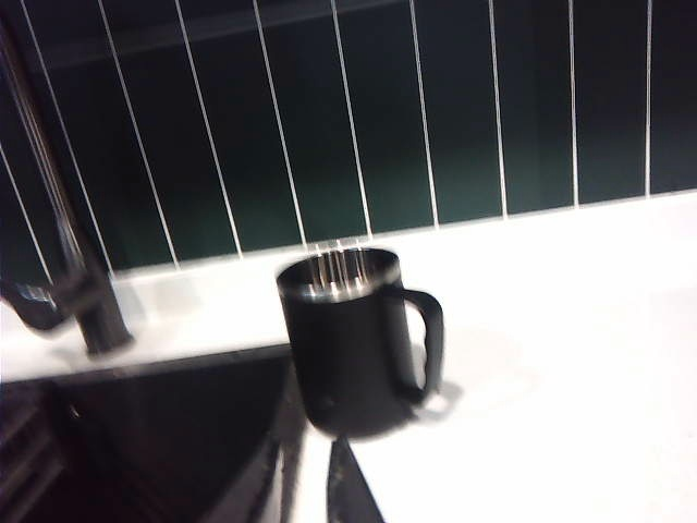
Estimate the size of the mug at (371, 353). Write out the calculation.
Actual size ≈ 13.1 cm
Endpoints: (349, 250), (387, 428)
Apparent size = √((387 - 349)² + (428 - 250)²) = 182 px
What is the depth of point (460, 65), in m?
0.512
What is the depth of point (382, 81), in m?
0.518
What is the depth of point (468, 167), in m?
0.544
